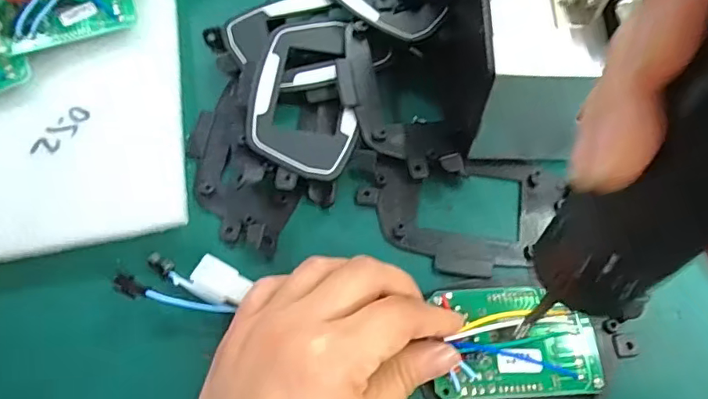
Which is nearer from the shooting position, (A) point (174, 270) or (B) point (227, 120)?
(A) point (174, 270)

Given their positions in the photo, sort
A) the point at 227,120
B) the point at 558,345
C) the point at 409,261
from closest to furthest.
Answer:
the point at 558,345
the point at 409,261
the point at 227,120

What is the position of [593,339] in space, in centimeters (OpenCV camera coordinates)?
(11.1, 6.5, 23.6)

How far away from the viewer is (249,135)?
10.88 inches

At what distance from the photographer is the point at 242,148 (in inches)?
11.07

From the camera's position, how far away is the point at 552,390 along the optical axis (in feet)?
0.75

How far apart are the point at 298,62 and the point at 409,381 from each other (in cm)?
18.6

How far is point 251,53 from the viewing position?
30.2cm

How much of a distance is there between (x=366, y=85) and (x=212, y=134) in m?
0.09

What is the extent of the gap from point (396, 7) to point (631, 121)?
9.04 inches

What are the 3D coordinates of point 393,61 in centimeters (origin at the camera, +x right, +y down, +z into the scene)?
(2.3, -8.1, 30.2)

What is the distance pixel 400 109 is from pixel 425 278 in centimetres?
10.1

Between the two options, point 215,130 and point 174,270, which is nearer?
point 174,270

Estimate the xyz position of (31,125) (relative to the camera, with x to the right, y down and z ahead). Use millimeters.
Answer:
(-176, -40, 290)

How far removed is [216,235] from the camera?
270mm

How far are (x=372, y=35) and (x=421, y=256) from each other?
0.429 ft

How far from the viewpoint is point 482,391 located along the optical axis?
0.752 ft

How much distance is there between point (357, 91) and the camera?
287 mm

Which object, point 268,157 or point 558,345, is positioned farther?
point 268,157

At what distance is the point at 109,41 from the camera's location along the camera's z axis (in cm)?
31.3

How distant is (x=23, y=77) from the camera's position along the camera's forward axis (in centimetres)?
30.0

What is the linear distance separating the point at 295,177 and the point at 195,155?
62mm

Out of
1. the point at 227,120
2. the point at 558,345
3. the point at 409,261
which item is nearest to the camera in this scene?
the point at 558,345
